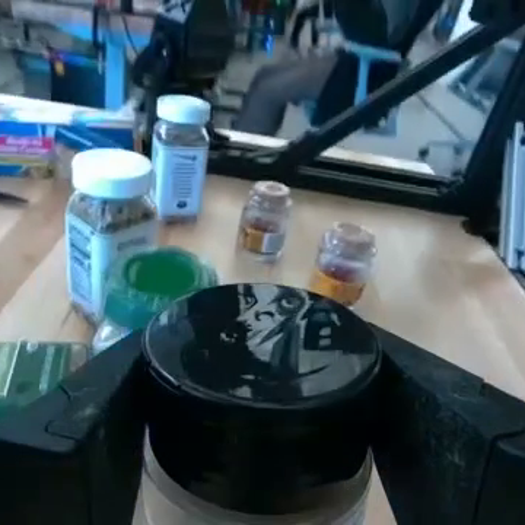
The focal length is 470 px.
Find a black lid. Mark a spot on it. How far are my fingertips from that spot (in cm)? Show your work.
Where the fingertips would meet: at (249, 349), depth ~ 11.0 cm
Black lid: at (263, 355), depth ~ 8.3 cm
Forward = object depth - fingertip depth = 8.3 - 11.0 = -2.7 cm
Right of the fingertips ~ 0.0 cm
Down from the fingertips ~ -0.3 cm
Straight-line distance = sqrt(forward**2 + right**2 + down**2) = sqrt((-2.7)**2 + 0.0**2 + (-0.3)**2) = 2.7 cm
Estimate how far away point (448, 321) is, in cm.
36.7
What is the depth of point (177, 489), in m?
0.08
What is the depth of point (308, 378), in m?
0.08
